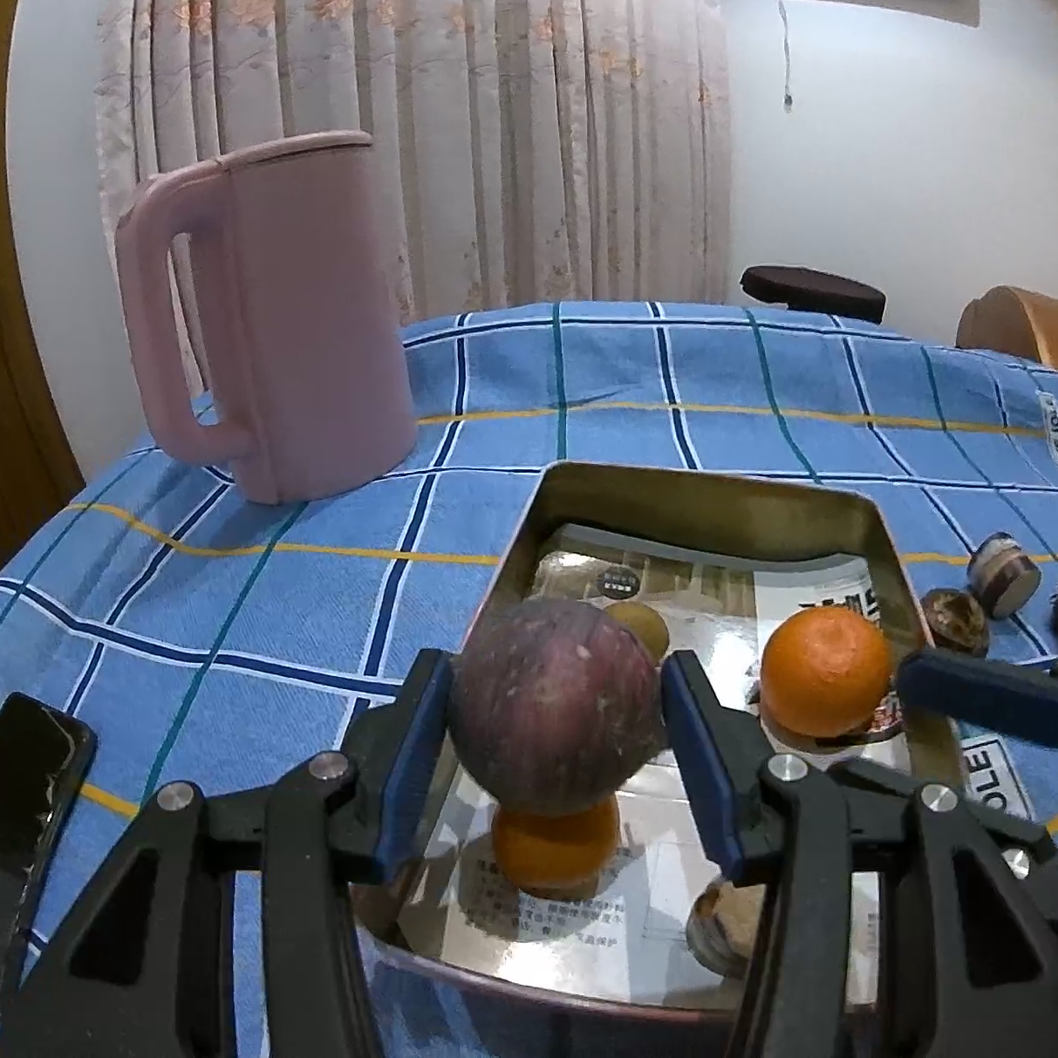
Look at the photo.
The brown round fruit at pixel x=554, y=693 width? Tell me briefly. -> It measures about 4.4 centimeters.
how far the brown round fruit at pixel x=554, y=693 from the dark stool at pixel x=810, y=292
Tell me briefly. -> Just about 213.2 centimeters.
